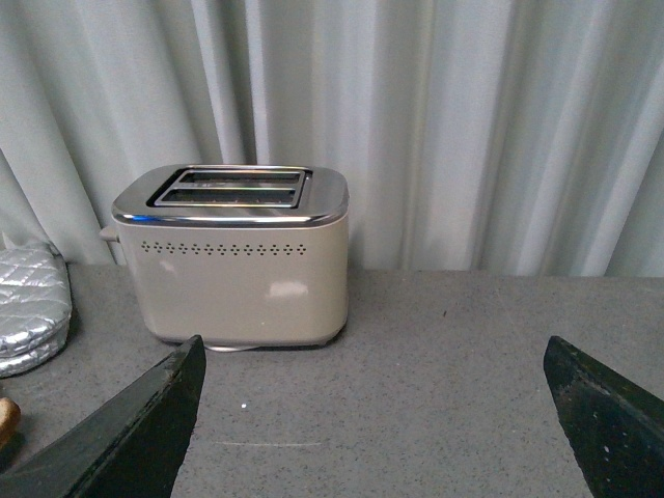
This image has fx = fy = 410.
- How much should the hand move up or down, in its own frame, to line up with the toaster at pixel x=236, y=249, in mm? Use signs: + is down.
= 135
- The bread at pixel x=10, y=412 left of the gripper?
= Yep.
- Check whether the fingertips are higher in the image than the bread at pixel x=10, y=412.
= Yep.
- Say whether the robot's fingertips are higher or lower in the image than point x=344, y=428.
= Higher.
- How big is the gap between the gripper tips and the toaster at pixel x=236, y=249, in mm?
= 334
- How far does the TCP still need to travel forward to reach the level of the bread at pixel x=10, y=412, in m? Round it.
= 0.18
